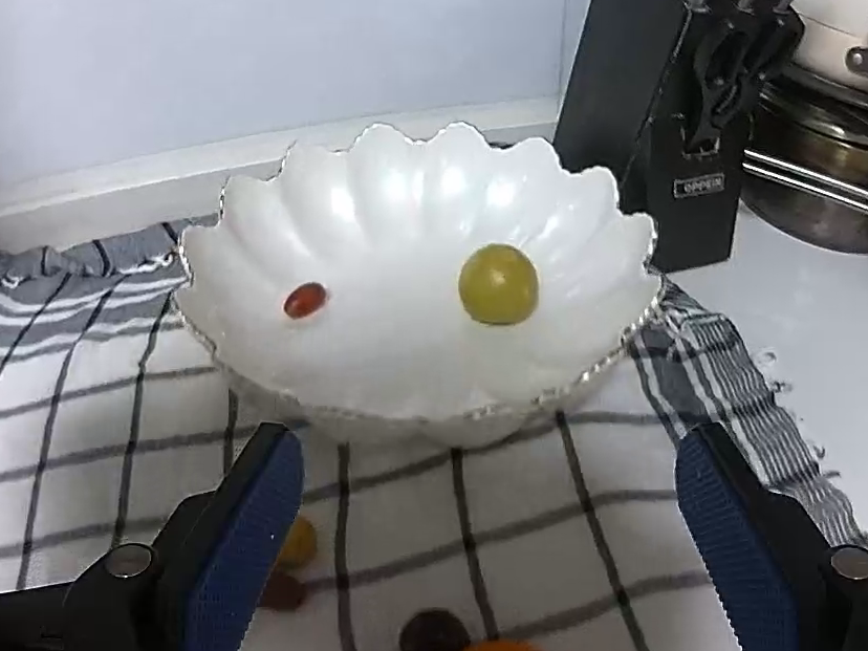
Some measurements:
Would it be wrong to deny that the round yellow-green fruit at column 500, row 278 is to the right of the black knife block at column 634, row 89, from the camera's perspective? -> no
Would turning the camera right swing it away from or toward the black knife block at column 634, row 89? -> toward
If the image is revealed gradually from the bottom up, which of the black knife block at column 634, row 89 or the round yellow-green fruit at column 500, row 278 appears first? -> the round yellow-green fruit
